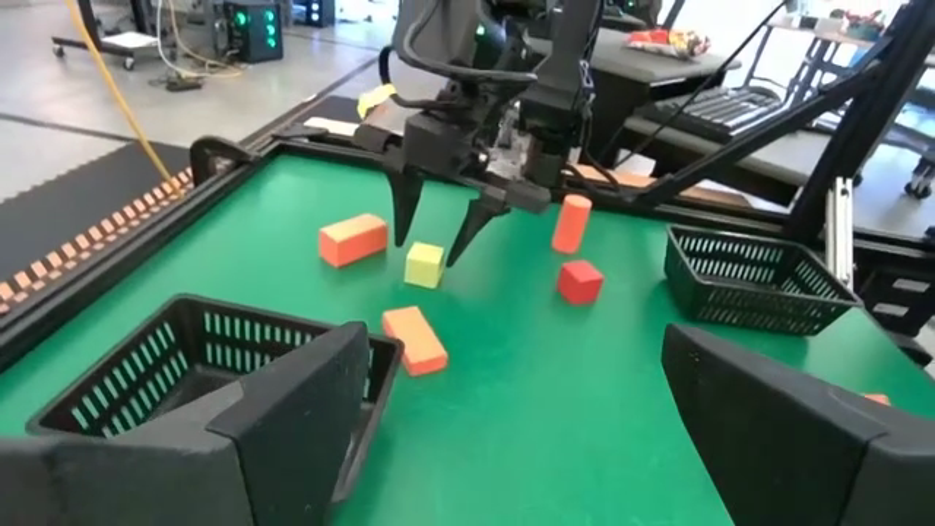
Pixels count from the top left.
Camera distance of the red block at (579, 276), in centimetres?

44.5 cm

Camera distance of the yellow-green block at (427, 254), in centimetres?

43.8 cm

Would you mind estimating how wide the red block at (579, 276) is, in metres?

0.041 m

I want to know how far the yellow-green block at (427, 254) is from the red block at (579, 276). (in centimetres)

14.4 cm

